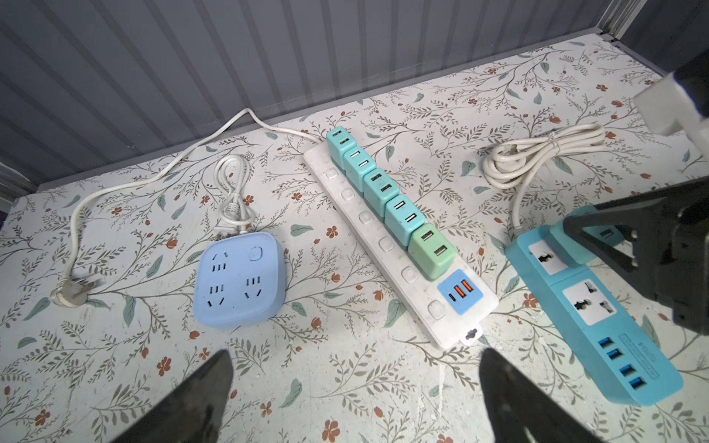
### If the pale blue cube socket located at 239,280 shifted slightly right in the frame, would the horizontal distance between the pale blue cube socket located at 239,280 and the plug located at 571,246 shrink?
yes

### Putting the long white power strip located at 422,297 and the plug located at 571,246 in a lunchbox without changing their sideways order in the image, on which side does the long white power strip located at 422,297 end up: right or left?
left

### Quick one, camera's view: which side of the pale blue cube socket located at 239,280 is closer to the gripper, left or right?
right

